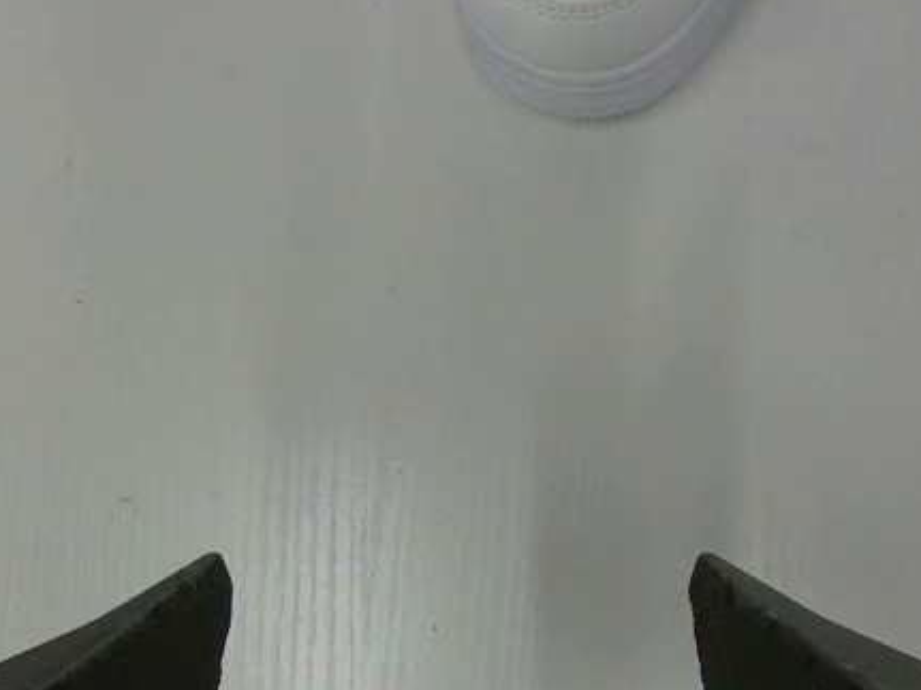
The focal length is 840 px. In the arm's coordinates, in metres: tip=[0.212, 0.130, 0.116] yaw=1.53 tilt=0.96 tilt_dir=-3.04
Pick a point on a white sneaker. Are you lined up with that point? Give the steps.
White sneaker: at (586, 30)
Spot straight below the gripper: (525, 556)
Error right in the image ≈ 0.022 m
Error up in the image ≈ 0.139 m
Image right, in the arm's axes = (cos(yaw), sin(yaw)) = (cos(1.53), sin(1.53)) = (0.041, 0.999)
Image up, in the arm's axes = (-sin(yaw), cos(yaw)) = (-0.999, 0.041)
Move = error right × image right + error up × image up = 0.022 × (0.041, 0.999) + 0.139 × (-0.999, 0.041) = (-0.138, 0.028) m
New position = tip + move = (0.212, 0.130) + (-0.138, 0.028) = (0.074, 0.158) m
Distance to move = √((-0.138)² + 0.028²) = 0.141 m
Lined up (within 0.02 m)? 0.141 ≥ 0.02, so no
